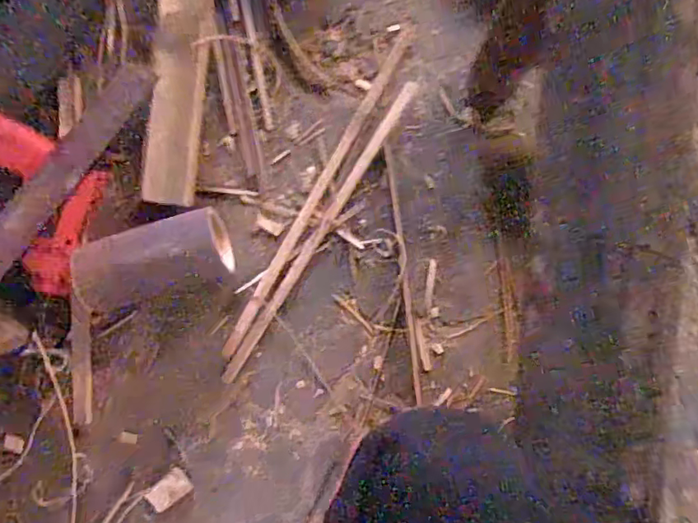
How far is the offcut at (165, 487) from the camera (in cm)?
65.9
